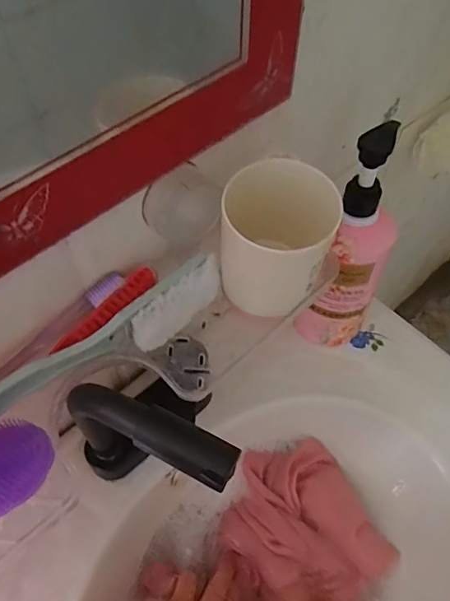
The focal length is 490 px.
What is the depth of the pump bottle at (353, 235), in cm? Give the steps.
Edges: (399, 122), (321, 345)
Real size ≈ 22.6 cm
Size in the image = √((399 − 321)² + (345 − 122)²) = 236 px
Depth = focal length × real size / size in the image = 490 × 22.6 / 236 = 46.9 cm
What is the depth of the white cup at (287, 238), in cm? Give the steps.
Edges: (280, 158), (280, 316)
Real size ≈ 11.9 cm
Size in the image = 316 − 158 = 158 px
Depth = focal length × real size / size in the image = 490 × 11.9 / 158 = 36.9 cm
